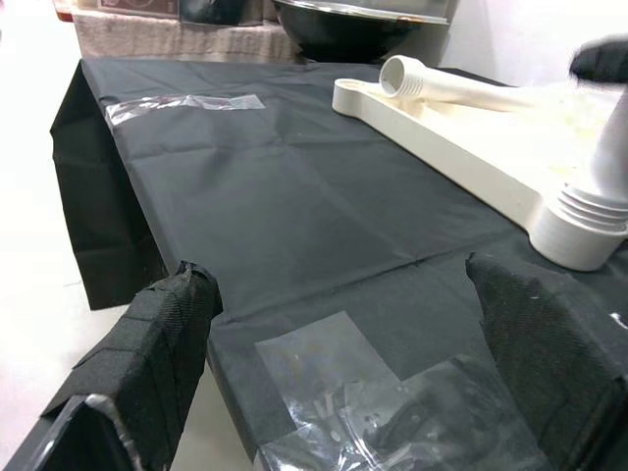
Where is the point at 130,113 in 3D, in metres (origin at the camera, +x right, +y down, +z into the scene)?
(-0.183, -0.121, 0.389)

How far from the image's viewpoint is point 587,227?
0.819 ft

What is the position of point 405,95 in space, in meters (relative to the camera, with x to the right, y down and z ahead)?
(0.095, -0.150, 0.422)

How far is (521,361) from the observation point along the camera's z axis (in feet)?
0.264

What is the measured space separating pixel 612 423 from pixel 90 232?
2.426ft

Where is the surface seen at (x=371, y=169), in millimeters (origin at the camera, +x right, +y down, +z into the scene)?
(50, -61, 364)

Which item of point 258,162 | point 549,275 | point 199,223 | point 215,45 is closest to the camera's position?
point 549,275

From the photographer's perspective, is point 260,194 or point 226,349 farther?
point 260,194

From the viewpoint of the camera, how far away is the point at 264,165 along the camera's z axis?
0.339 meters

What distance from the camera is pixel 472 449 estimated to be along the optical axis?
16.1 centimetres

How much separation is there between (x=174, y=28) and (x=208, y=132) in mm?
710

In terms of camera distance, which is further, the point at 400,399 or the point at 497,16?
the point at 497,16

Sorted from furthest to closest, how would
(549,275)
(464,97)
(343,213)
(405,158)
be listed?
(464,97) → (405,158) → (343,213) → (549,275)

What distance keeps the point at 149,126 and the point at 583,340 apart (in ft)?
1.258

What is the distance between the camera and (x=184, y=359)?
80mm

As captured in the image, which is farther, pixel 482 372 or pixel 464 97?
pixel 464 97

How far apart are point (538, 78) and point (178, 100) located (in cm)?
70.8

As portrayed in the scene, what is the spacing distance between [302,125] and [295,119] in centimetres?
1.9

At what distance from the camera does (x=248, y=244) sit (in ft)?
0.814

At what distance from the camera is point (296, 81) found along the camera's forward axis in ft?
1.863

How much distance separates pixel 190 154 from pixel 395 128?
0.213 m

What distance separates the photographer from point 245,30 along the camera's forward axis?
100.2 centimetres

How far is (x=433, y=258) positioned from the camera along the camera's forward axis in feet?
0.868
